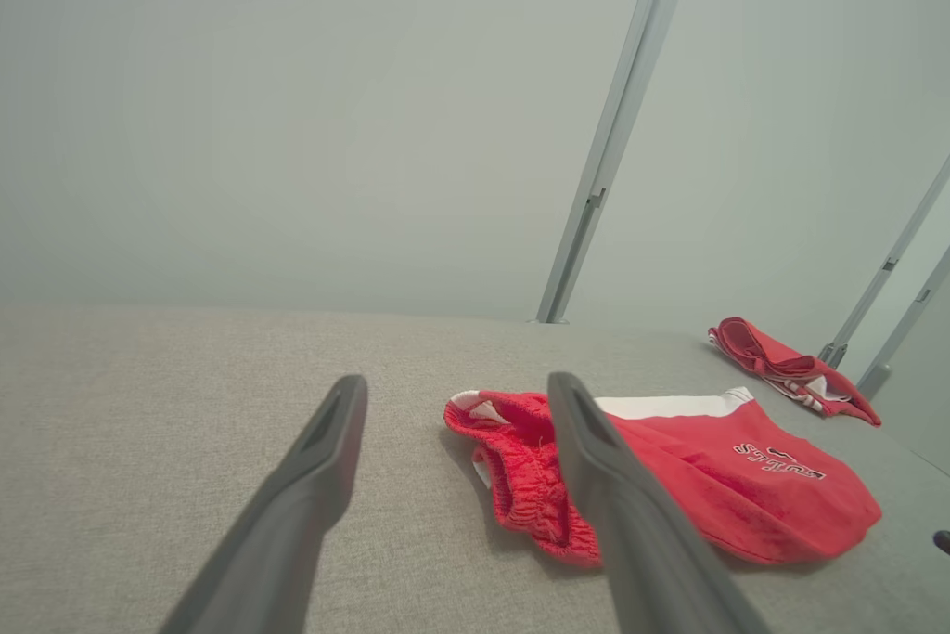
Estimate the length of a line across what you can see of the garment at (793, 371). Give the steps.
Actual size ≈ 22.1 cm
Edge pixels: (710, 328), (879, 417)
Size in the image = sqrt((879 - 710)^2 + (417 - 328)^2) = 191 px
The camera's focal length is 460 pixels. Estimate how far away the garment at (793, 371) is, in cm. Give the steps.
Depth = focal length * actual size / size in the image = 460 * 22.1 / 191 = 53.2 cm
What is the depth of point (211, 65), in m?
0.520
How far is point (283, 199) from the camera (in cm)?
62.5
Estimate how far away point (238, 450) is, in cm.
24.9
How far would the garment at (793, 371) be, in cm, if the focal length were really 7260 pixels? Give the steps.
Depth = focal length * actual size / size in the image = 7260 * 22.1 / 191 = 840.0 cm
